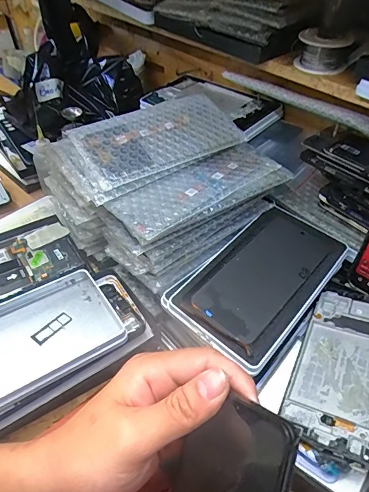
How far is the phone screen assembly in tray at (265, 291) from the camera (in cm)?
36.7
